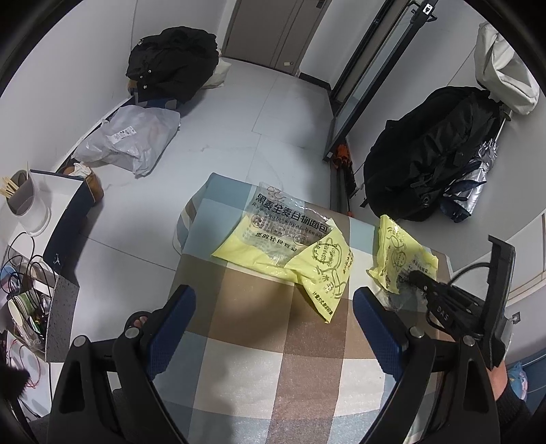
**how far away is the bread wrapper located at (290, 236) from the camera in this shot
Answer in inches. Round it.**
Around 8 inches.

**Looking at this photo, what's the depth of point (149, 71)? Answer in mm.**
Around 535 millimetres.

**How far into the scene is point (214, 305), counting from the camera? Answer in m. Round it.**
Around 0.16 metres.

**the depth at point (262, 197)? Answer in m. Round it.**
Around 0.21 metres.

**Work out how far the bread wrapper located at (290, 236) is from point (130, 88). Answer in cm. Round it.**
Around 120 centimetres.

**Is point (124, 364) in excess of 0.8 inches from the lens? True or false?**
True.

